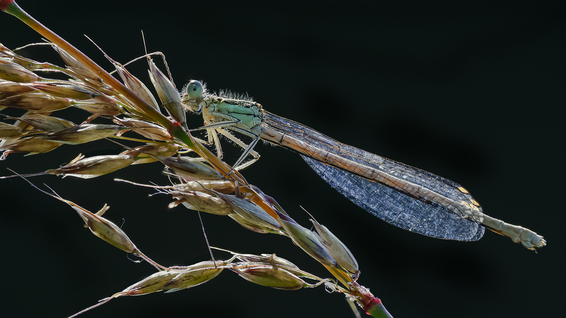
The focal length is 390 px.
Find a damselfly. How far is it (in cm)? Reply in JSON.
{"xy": [358, 171], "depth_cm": 3.6}
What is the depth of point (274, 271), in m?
0.02
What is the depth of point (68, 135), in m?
0.02
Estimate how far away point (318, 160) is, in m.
0.04
